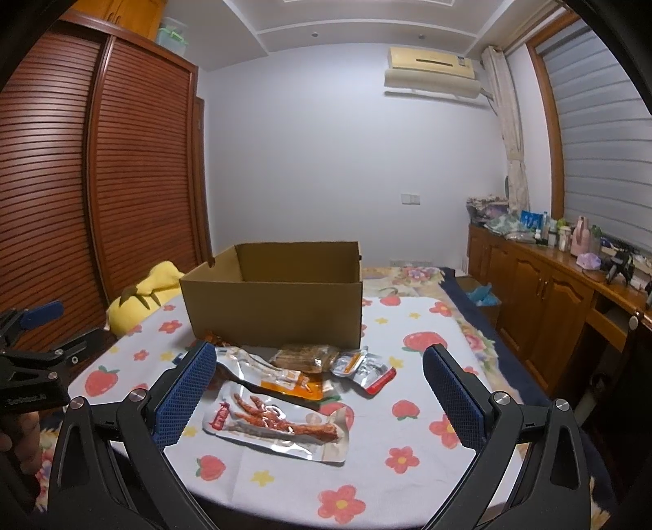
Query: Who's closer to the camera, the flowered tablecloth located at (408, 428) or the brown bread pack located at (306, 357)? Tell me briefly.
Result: Looks like the flowered tablecloth.
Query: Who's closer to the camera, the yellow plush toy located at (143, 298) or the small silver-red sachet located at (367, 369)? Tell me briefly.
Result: Looks like the small silver-red sachet.
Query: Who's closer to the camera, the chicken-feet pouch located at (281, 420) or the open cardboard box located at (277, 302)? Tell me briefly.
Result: Looks like the chicken-feet pouch.
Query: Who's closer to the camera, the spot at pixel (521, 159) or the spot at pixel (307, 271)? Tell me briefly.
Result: Looks like the spot at pixel (307, 271).
